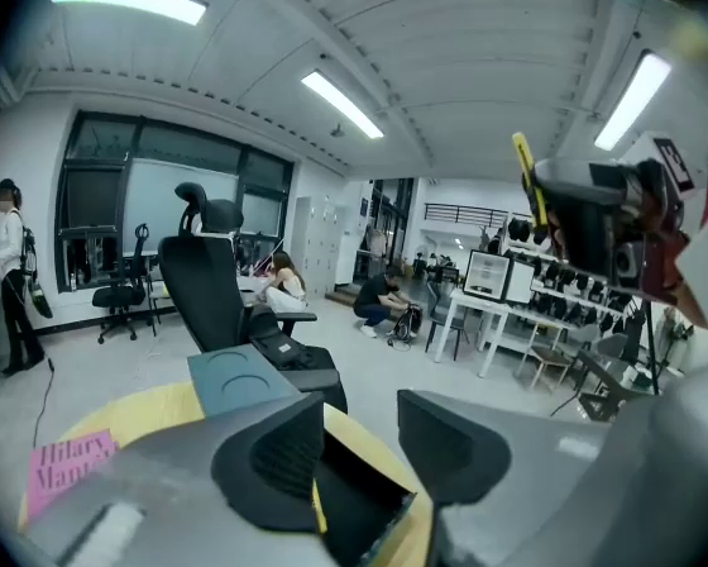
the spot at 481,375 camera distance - 1.6 meters
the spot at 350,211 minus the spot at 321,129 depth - 1.7 meters
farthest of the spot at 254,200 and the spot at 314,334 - the spot at 254,200
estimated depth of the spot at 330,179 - 3.6 meters
